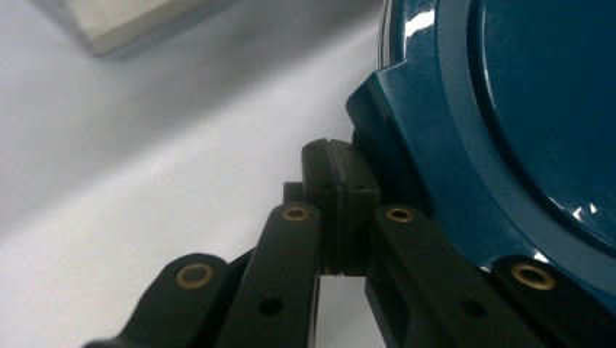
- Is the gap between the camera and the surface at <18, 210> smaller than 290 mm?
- yes
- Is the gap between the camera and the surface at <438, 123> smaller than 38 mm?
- no
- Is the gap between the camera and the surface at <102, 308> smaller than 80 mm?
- no
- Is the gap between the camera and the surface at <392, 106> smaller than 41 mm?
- no
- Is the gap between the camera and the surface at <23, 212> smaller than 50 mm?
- no
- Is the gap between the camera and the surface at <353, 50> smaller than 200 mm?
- yes
